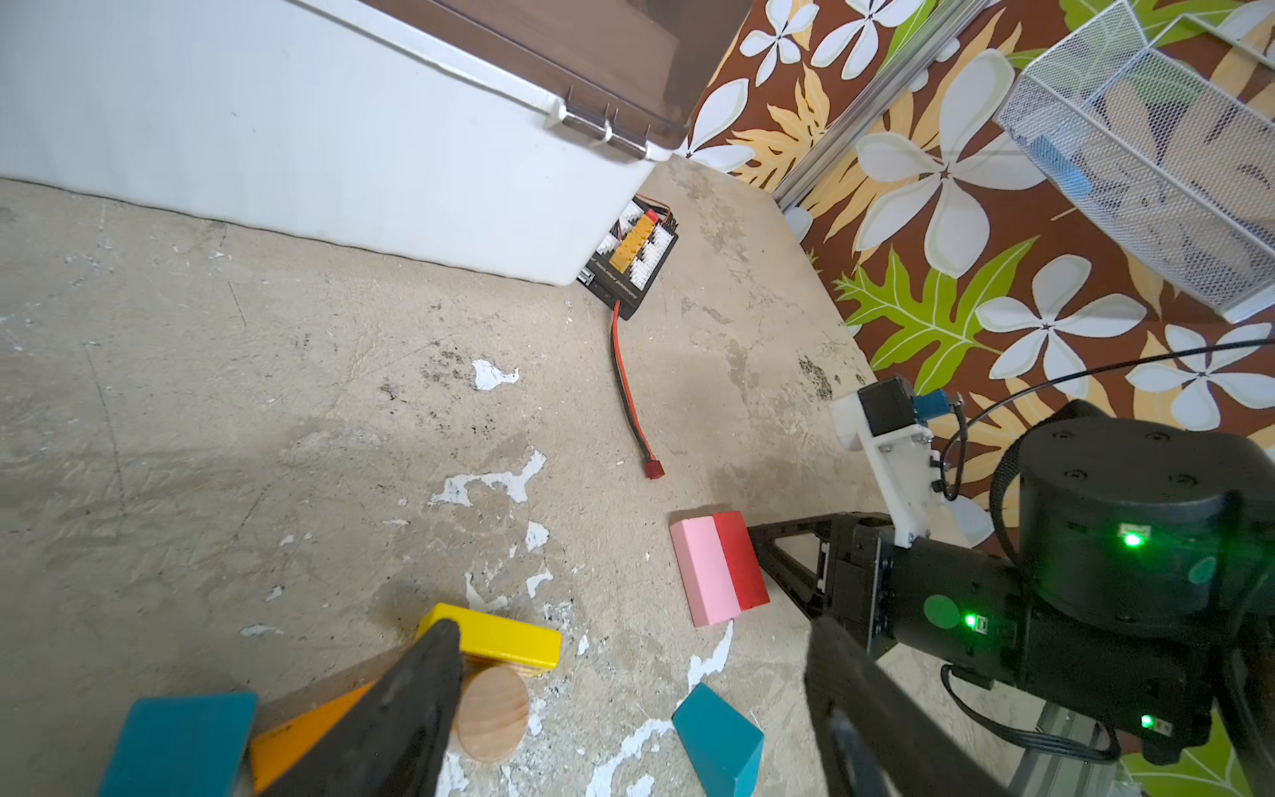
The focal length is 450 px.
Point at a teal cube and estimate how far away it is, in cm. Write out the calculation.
Position in the image: (724, 740)
Edges: (689, 757), (754, 725)
Span in the image = sqrt((754 - 689)^2 + (757 - 725)^2) = 72 px
True span: about 3.8 cm
Depth = focal length * true span / span in the image = 450 * 3.8 / 72 = 23.8 cm
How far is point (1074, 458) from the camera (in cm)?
17.7
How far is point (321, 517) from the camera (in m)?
0.201
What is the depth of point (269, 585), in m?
0.181
